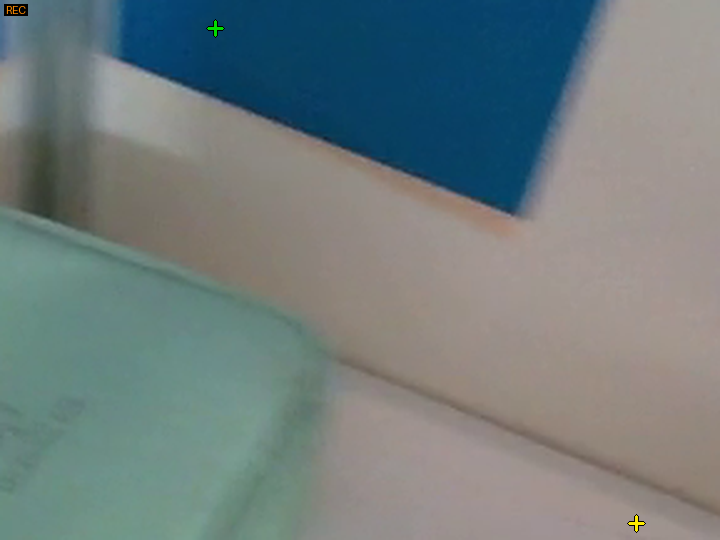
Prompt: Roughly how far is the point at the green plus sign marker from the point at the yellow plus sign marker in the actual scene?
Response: Around 0.358 metres

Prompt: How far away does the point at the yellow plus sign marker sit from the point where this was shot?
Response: Around 0.534 metres

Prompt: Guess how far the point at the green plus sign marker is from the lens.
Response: Around 0.545 metres

